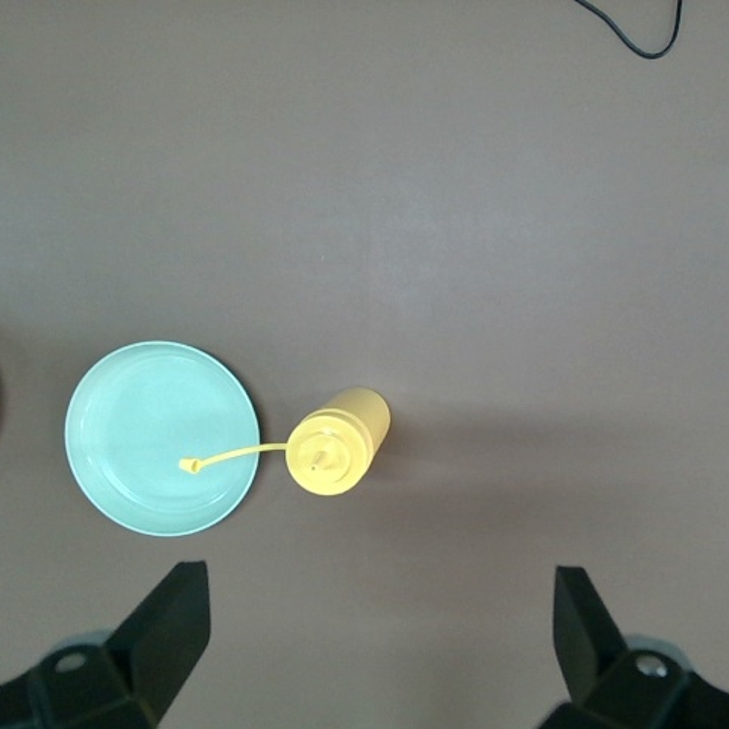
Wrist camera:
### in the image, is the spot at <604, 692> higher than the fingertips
No.

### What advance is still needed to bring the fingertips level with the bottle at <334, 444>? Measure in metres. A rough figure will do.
0.27 metres.

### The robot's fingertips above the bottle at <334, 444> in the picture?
No.

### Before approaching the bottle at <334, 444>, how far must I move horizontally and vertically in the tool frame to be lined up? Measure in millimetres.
53 millimetres to the left, 27 millimetres down.

